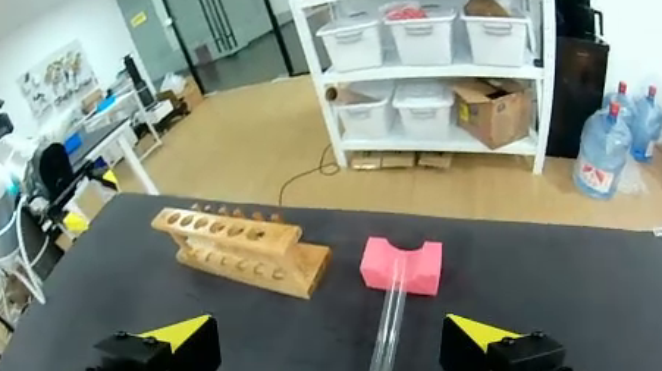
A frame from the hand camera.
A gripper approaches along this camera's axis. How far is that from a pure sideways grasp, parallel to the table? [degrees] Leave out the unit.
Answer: 36
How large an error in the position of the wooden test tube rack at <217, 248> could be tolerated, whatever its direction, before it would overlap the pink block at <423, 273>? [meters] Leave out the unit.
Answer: 0.055
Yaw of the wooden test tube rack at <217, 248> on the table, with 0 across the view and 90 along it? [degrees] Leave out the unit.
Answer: 21
